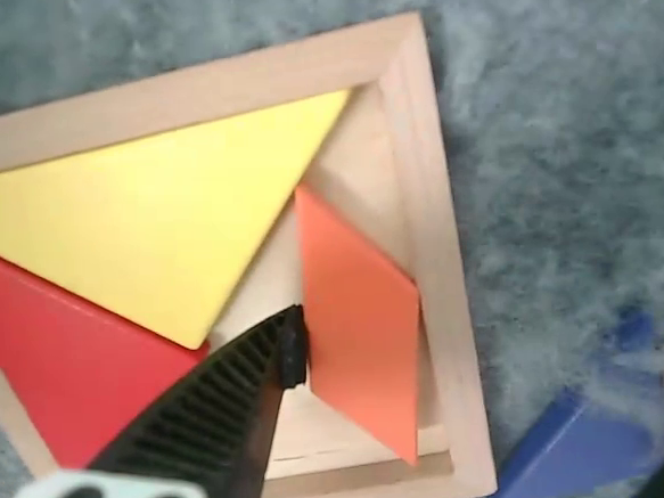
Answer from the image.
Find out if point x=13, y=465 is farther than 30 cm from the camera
No
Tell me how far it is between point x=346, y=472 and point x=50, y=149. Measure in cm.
11.8
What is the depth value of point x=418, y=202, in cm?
11.5
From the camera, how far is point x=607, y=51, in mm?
104
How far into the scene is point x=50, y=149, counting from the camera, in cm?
11.2
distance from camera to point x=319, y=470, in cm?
15.8
